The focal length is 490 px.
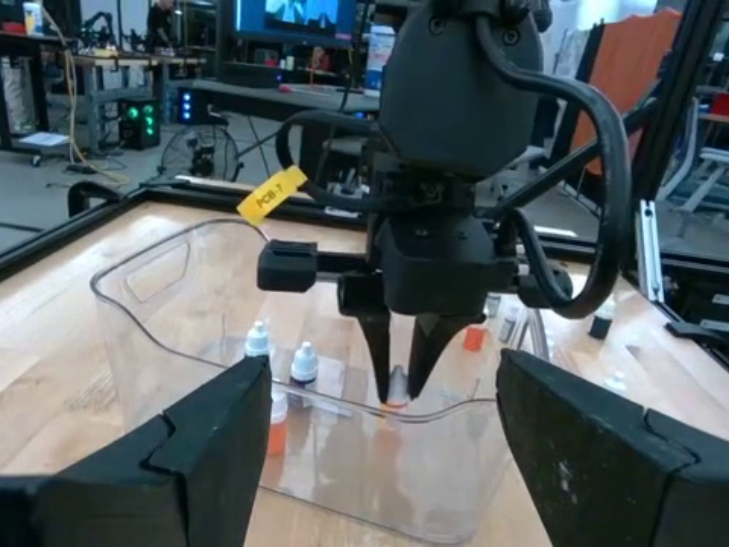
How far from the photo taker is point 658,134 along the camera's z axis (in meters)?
0.680

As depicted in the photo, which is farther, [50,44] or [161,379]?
[50,44]

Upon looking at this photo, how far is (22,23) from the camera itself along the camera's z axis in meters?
3.370

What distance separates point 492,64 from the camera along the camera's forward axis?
18.8 cm

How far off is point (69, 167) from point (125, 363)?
3.986 metres

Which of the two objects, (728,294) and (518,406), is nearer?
(518,406)

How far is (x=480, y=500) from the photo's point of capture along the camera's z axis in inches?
10.78

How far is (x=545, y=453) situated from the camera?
8.6cm

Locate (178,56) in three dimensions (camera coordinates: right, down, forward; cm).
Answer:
(-153.4, -177.8, 395.3)

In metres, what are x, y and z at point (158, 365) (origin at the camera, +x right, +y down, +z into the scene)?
(-0.127, 0.057, 0.295)

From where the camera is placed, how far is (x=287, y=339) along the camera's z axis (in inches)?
17.67

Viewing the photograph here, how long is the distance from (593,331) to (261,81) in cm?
102.7

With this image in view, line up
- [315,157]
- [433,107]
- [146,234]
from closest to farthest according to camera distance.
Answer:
[433,107] → [146,234] → [315,157]

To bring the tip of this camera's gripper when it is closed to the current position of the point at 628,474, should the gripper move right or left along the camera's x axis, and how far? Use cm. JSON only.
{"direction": "right", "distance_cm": 3.1}

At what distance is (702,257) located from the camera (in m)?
0.814

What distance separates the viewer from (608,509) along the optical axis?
0.070m

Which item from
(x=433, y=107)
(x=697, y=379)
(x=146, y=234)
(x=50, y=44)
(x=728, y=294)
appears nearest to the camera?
(x=433, y=107)

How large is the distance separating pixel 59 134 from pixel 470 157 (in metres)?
4.276

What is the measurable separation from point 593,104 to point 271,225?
0.590m

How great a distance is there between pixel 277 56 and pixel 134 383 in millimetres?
1109

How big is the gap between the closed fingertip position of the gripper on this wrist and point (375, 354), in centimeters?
19.6

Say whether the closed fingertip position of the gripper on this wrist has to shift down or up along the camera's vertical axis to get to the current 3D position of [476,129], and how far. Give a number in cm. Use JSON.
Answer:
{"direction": "up", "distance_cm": 7.7}

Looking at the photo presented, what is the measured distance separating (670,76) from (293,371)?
625 millimetres

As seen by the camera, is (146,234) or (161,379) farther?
(146,234)

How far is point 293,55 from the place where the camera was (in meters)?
1.229

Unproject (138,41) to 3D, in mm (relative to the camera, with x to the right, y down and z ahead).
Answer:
(-1827, -1872, 3862)

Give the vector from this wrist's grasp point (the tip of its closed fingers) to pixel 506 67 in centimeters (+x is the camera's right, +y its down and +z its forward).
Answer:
(4.9, -9.7, 7.7)
